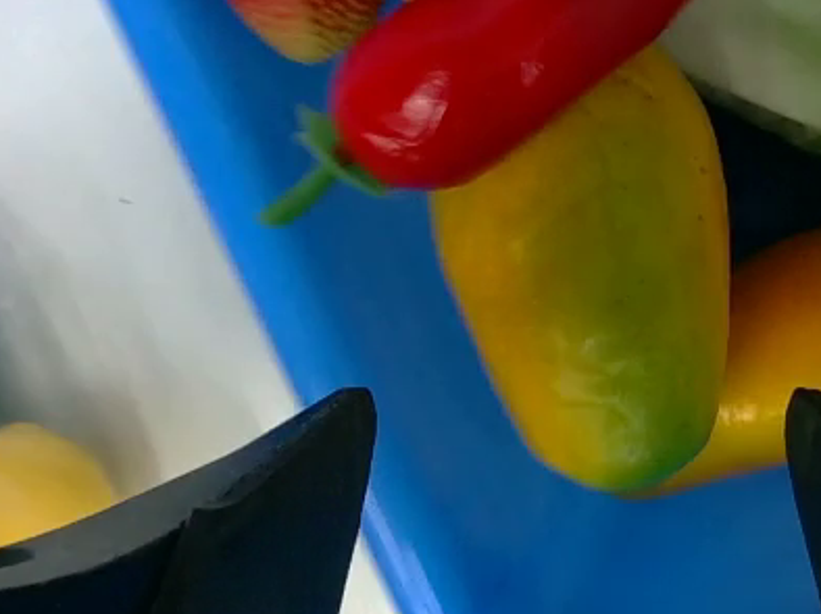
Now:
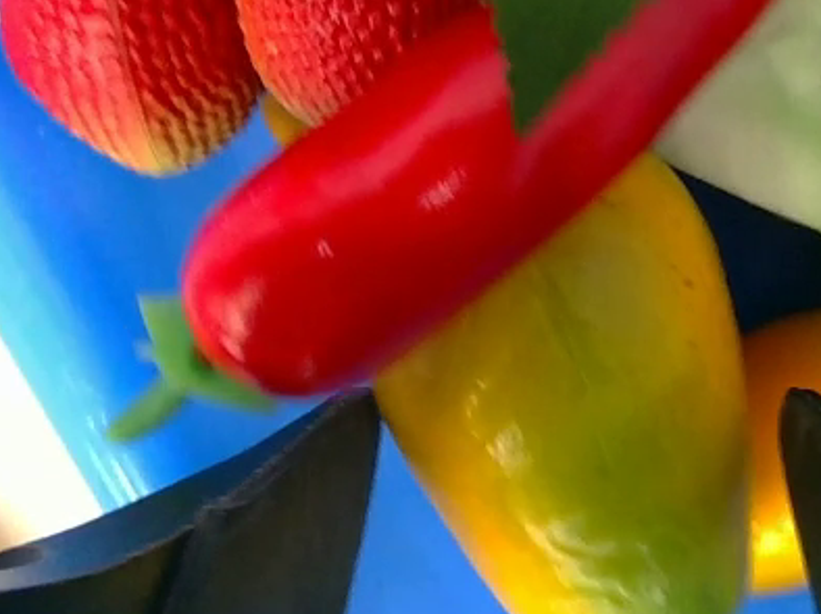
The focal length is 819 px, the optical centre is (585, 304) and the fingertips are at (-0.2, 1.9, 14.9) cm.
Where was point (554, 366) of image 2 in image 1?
[595, 215]
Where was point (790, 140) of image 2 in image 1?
[797, 55]
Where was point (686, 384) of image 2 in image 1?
[692, 247]
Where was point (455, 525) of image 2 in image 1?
[486, 348]
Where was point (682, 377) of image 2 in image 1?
[689, 242]
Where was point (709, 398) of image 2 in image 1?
[707, 262]
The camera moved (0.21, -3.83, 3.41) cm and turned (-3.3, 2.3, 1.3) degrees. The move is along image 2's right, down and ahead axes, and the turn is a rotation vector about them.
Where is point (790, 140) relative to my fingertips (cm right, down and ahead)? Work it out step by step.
Match in image 1: (797, 55)
Lens distortion: small
With the camera's turn undone = (797, 55) rotated by (3.3, -2.3, -1.3) degrees = (760, 1)
Parallax in y = 1 − 140 = -139 px
Pixels from centre = 1 − 304 = -303 px
Depth = (focal length × move down − pixels from centre × move ahead) ÷ parallax = (819 × (-3.83) − (-303) × 3.41) ÷ (-139) = (-3136.77 − (-1033.23)) ÷ (-139) = -2103.54 ÷ (-139) = 15.1 cm
Right of the camera = (x − centre x) × depth ÷ focal length = (790 − 585) × 15.1 ÷ 819 = 3.8 cm
Down from the camera = (y − centre y) × depth ÷ focal length = (140 − 304) × 15.1 ÷ 819 = -3.0 cm
Offset = (right, down, depth) − fingertips = (3.8, -3.0, 15.1) − (-0.2, 1.9, 14.9) = (4.0, -4.9, 0.2) cm
Between the fingers? no
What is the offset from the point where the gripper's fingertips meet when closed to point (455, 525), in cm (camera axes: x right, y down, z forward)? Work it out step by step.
Match in image 1: (486, 348)
Lens distortion: small
With the camera's turn undone = (486, 348) rotated by (3.3, -2.3, -1.3) degrees = (453, 304)
Parallax in y = 304 − 525 = -221 px
Pixels from centre = 304 − 304 = 0 px
Depth = (focal length × move down − pixels from centre × move ahead) ÷ parallax = (819 × (-3.83) − 0 × 3.41) ÷ (-221) = (-3136.77 − 0) ÷ (-221) = -3136.77 ÷ (-221) = 14.2 cm
Right of the camera = (x − centre x) × depth ÷ focal length = (455 − 585) × 14.2 ÷ 819 = -2.3 cm
Down from the camera = (y − centre y) × depth ÷ focal length = (525 − 304) × 14.2 ÷ 819 = 3.8 cm
Offset = (right, down, depth) − fingertips = (-2.3, 3.8, 14.2) − (-0.2, 1.9, 14.9) = (-2.1, 1.9, -0.7) cm
Between the fingers? maybe
